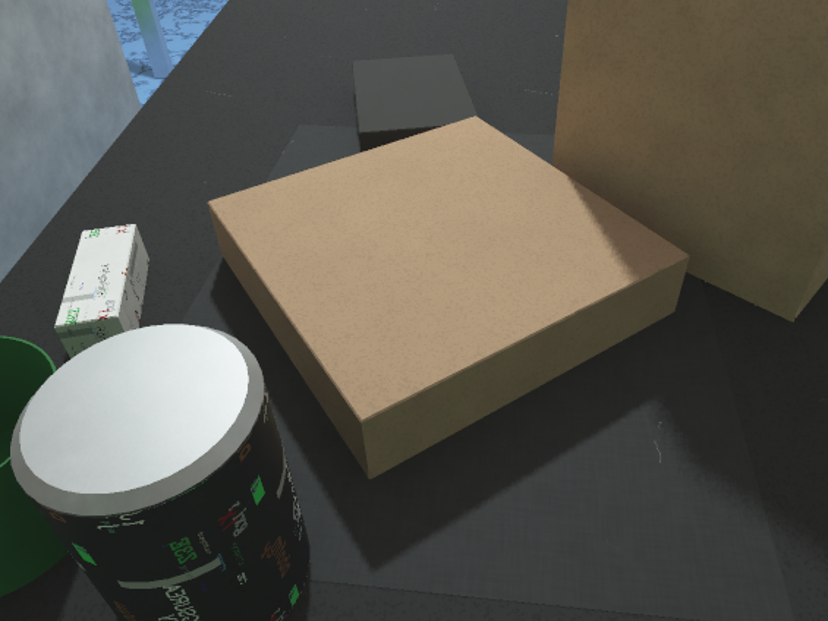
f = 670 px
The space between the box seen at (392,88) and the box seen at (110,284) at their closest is 0.174 meters.
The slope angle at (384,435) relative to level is 90°.
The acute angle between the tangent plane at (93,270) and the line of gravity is 90°.
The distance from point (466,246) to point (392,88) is 0.252 meters.
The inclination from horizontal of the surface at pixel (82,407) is 0°.
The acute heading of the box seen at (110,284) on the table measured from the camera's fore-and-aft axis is 9°.
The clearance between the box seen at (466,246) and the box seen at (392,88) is 0.019 meters.
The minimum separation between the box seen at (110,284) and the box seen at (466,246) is 0.046 meters.
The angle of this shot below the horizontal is 43°.
